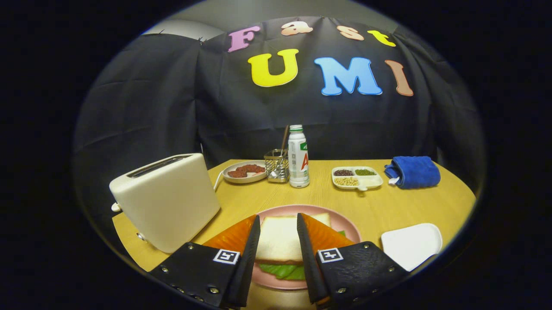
What depth would a depth sensor at the camera report for the divided dish seen at (358, 178)?
(1) 15 inches
(2) 26 inches
-> (1) 15 inches
What distance is the bottle seen at (298, 157) from the camera at?
(1) 31 inches
(2) 15 inches
-> (2) 15 inches
Distance from the toaster seen at (167, 199) to the bottle seen at (298, 157)?
(1) 7 inches
(2) 13 inches
-> (2) 13 inches
Is the yellow table seen at (388, 202) nearer to the point the photo was taken from than pixel (243, 131)?
(1) Yes
(2) No
-> (1) Yes
What depth would a depth sensor at the camera report for pixel (295, 103)?
(1) 17 inches
(2) 27 inches
(3) 43 inches
-> (2) 27 inches
